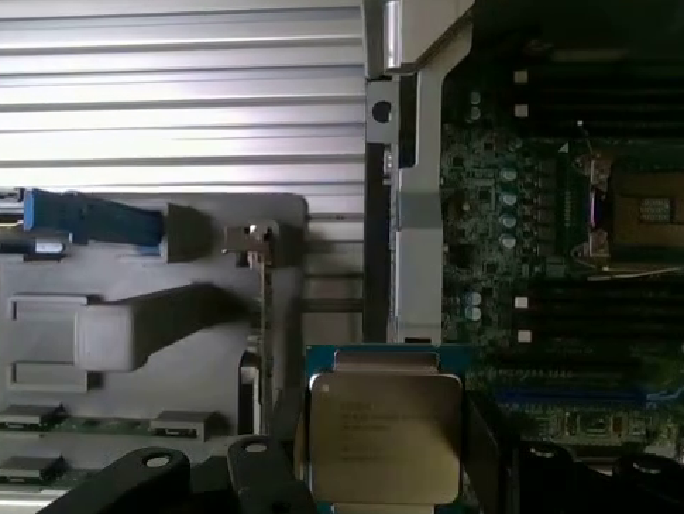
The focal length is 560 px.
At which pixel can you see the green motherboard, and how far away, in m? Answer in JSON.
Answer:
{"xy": [657, 209], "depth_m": 0.345}

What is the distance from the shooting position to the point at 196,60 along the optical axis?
0.381 meters

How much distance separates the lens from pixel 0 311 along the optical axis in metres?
0.386

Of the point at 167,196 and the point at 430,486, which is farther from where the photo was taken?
the point at 167,196

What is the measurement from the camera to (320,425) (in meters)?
0.141

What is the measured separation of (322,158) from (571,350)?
20.4 centimetres

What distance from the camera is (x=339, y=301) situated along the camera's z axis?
378 mm

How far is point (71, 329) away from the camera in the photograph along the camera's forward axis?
1.225 feet

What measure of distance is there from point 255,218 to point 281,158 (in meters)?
0.044

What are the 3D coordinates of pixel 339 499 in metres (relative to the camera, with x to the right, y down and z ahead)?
(-0.001, 0.062, 0.142)

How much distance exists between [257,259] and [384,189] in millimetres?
101

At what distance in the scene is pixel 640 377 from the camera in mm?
349

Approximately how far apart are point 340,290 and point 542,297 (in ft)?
0.426

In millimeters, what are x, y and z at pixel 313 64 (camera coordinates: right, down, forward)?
(-19, -131, 376)

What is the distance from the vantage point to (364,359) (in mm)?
145

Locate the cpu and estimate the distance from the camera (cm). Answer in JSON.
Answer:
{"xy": [387, 437], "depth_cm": 14.0}

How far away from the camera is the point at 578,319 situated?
1.145 ft

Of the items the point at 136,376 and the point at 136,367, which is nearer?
the point at 136,367
